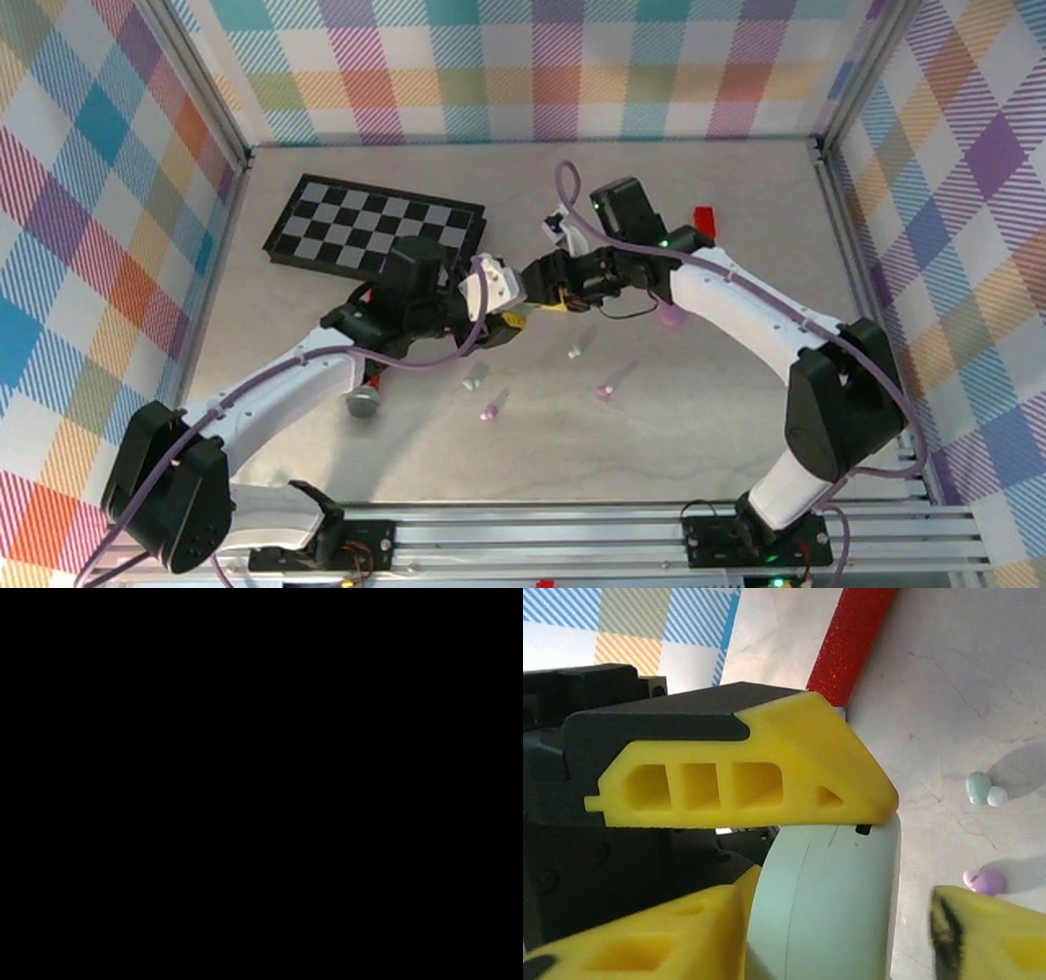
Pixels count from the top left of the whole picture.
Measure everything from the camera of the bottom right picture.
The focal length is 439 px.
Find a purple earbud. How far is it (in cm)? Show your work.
Position in the image: (987, 883)
Edges: (963, 882), (1006, 882)
Size in the image = 1006 - 963 = 43 px
Real size ≈ 2.6 cm
Distance from the camera = focal length * real size / size in the image = 439 * 2.6 / 43 = 26.5 cm
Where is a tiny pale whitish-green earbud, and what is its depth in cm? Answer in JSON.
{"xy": [982, 787], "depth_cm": 26.9}
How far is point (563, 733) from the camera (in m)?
0.090
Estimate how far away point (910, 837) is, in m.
0.334
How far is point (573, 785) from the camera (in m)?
0.093
